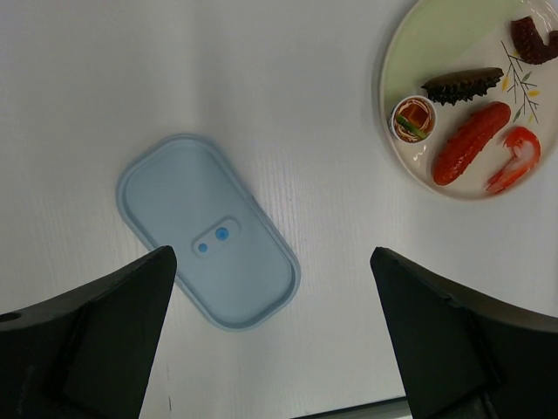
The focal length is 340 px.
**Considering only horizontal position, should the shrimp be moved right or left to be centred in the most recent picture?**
left

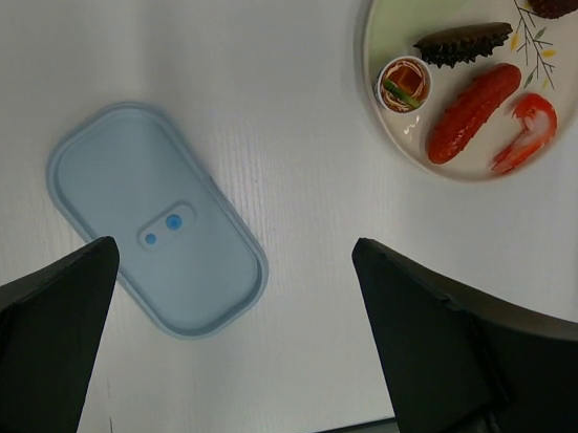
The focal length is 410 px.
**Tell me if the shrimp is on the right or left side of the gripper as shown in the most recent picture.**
right

